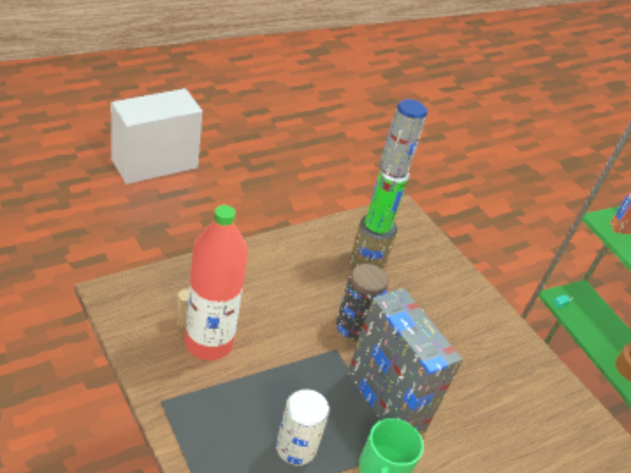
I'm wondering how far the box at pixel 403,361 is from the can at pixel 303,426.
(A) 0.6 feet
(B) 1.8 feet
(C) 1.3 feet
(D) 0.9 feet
A

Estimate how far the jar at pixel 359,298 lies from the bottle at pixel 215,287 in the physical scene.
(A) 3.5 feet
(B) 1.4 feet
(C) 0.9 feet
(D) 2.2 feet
C

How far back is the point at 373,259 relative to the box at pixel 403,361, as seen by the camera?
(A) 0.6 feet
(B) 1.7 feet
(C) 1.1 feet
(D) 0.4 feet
C

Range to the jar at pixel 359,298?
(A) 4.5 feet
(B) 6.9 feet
A

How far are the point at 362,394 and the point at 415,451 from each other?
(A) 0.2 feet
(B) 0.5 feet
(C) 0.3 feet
B

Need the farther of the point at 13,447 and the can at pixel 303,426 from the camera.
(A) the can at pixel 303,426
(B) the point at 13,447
B

